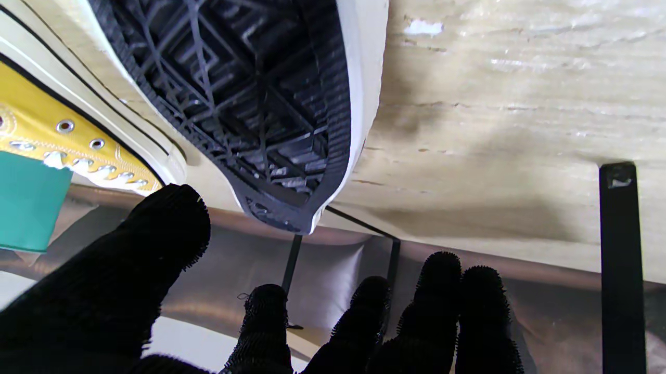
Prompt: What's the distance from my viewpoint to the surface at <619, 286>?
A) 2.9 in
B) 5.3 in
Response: B

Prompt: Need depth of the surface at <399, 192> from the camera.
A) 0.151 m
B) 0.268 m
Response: B

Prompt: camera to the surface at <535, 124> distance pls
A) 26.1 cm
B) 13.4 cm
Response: B

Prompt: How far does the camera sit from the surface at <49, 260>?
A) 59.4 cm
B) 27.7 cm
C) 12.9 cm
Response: A

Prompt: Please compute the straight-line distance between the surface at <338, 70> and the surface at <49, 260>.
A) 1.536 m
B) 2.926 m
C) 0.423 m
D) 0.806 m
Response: D

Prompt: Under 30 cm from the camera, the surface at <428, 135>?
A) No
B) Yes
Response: B

